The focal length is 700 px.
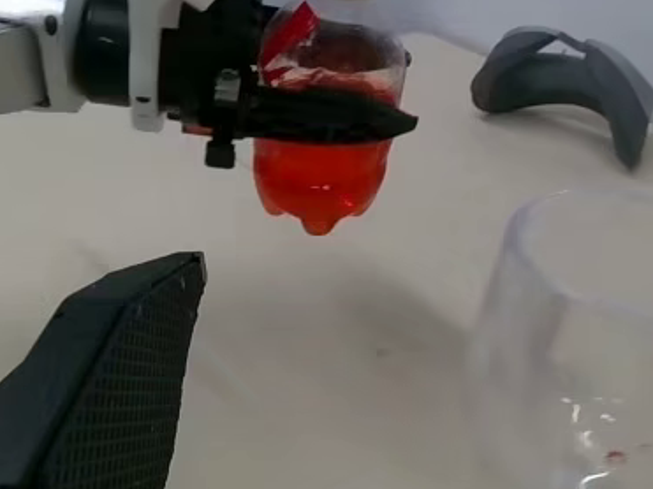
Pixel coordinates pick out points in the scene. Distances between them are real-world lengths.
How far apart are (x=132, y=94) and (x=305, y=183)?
0.300 ft

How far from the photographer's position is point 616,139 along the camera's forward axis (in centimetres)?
57.5

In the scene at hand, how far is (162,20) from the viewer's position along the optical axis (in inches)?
9.84

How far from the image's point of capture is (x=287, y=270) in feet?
1.490

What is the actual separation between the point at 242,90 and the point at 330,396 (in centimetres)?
16.9

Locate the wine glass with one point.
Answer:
[586, 384]

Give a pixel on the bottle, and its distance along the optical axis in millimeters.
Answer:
(321, 173), 318 millimeters

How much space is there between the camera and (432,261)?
1.527 feet

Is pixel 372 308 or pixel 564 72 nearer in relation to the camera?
pixel 372 308

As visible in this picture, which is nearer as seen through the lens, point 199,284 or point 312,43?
point 199,284

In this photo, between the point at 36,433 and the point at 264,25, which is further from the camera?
the point at 264,25

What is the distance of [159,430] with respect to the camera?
0.276 ft

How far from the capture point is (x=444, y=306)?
426 millimetres

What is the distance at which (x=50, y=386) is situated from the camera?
0.218 ft

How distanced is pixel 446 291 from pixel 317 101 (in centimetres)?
19.7

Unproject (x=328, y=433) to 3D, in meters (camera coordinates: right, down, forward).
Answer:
(0.001, 0.092, 0.343)

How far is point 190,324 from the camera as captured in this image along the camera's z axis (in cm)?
10.0

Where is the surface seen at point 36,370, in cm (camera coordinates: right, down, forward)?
(-2.8, 1.2, 6.9)
